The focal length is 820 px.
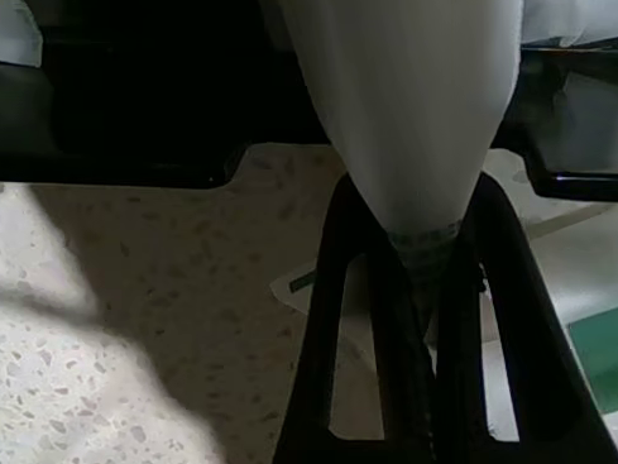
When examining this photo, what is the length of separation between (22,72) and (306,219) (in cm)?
6.7

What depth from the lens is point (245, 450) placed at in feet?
0.713

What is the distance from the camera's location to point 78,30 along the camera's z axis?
0.481 feet

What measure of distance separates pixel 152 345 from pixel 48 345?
27 mm

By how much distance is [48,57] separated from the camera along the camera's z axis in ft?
0.468

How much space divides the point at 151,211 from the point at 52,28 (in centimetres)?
4.9

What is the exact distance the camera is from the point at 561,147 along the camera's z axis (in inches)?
4.28

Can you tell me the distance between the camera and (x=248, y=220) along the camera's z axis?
181 mm

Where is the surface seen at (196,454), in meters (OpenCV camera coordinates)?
(-0.030, 0.059, 0.220)

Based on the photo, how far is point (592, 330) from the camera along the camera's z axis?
17.7 cm

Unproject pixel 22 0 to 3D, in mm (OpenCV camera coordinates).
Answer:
(-49, -39, 143)

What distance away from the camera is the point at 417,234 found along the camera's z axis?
0.110 m

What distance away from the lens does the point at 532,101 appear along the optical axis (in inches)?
4.69

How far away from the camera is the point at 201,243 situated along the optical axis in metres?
0.186

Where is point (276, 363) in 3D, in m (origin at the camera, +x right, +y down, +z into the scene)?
(-0.008, 0.032, 0.201)

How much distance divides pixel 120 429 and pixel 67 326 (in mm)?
34
